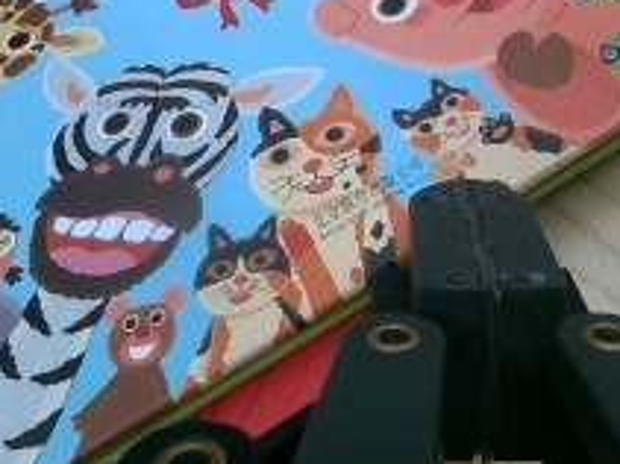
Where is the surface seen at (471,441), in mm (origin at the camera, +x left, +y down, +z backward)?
(-19, 25, -74)

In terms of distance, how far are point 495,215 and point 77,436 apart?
0.207 feet

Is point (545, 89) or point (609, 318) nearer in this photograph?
point (609, 318)

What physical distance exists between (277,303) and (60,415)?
1.28 inches

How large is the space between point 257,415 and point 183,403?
1.0 centimetres

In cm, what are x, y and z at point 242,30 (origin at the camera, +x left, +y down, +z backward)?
(1.3, -4.0, -13.0)

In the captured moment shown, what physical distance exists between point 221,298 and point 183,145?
3.0cm

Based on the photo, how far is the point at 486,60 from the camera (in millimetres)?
105

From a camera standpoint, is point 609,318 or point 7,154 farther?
point 7,154

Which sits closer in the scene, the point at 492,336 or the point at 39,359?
the point at 492,336

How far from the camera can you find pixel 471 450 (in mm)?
74

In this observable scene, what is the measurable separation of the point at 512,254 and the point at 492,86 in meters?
0.037

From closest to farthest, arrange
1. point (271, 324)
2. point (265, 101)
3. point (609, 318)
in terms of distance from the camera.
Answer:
point (609, 318) → point (271, 324) → point (265, 101)

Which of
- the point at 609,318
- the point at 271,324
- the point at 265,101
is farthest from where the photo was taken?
the point at 265,101

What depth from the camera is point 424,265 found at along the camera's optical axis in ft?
0.249

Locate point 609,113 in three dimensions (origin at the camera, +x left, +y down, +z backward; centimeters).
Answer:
(-4.6, -1.8, -9.2)

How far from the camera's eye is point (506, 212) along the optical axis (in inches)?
3.34

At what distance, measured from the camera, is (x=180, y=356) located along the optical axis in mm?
93

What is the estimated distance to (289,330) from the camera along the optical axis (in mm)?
92

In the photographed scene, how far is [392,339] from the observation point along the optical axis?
0.069 meters

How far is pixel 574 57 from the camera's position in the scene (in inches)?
3.95

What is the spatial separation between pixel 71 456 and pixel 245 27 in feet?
0.270

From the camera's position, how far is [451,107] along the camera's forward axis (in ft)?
0.332
